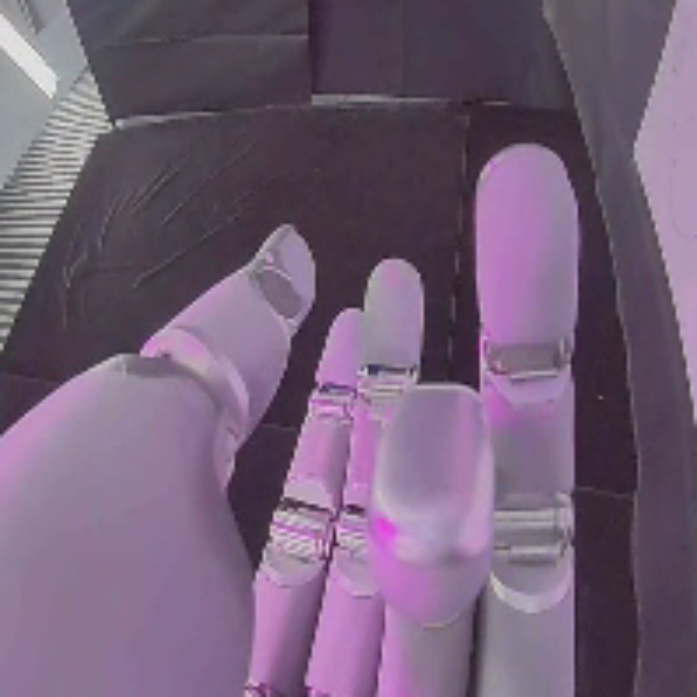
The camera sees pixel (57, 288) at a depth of 999 mm.
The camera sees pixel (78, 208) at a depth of 1134 mm.
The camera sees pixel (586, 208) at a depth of 1037 mm.
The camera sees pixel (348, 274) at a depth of 936 mm.
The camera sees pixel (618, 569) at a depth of 710 mm.
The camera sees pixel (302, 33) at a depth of 1085 mm.
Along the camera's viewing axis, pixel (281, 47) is 1112 mm out.
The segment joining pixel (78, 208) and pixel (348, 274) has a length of 768 mm.
